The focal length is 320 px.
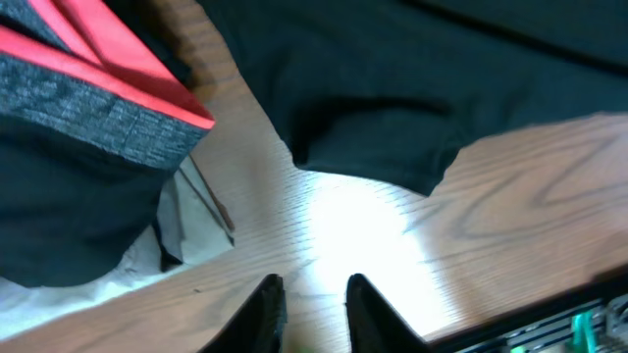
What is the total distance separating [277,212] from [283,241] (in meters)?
0.036

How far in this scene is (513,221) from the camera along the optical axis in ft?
1.201

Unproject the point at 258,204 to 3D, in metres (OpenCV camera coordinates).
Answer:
(-0.057, 0.027, 0.318)

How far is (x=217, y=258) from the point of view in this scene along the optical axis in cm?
33.5

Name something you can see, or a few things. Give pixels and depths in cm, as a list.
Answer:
- grey-and-red waistband (97, 103): 18.6 cm
- smaller black garment (69, 216): 19.8 cm

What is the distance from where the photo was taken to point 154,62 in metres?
0.207

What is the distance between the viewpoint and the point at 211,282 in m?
0.345

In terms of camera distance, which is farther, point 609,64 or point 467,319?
point 467,319

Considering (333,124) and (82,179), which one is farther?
(333,124)

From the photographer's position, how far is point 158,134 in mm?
208

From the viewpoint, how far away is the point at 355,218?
33.8 cm

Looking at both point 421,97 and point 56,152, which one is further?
point 421,97

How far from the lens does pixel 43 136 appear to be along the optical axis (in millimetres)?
180

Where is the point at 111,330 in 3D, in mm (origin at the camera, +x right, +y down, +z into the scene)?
(-228, 172, 352)

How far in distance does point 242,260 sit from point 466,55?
0.976 feet

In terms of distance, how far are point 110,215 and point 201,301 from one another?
0.591ft

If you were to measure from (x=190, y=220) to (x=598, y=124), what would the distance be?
0.424 metres

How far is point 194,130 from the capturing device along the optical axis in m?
0.223
